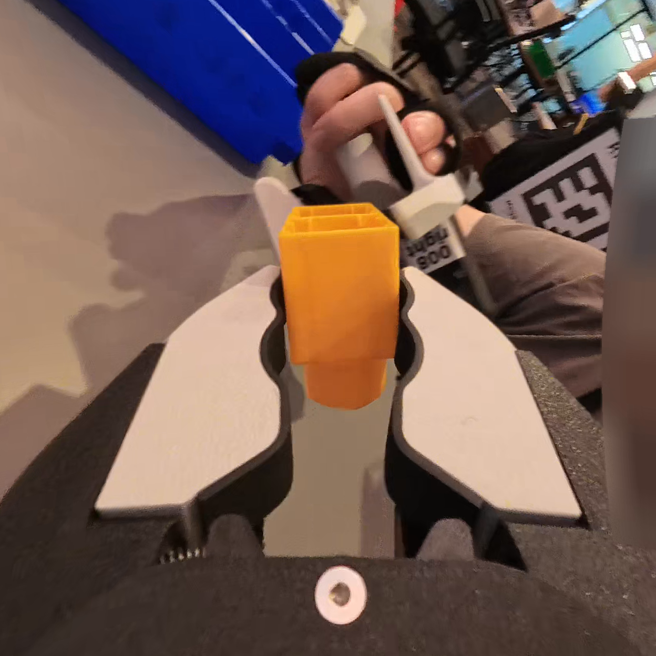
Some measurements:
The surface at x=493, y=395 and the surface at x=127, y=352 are 10.1 inches apart.
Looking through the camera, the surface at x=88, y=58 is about 13.3 inches away.
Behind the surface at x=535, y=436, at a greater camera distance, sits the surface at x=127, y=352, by 8.2 inches.
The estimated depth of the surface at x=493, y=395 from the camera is 3.2 inches.
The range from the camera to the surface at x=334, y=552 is 13.6 inches.
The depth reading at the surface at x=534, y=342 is 17.7 inches.
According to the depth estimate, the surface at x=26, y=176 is 10.8 inches from the camera.
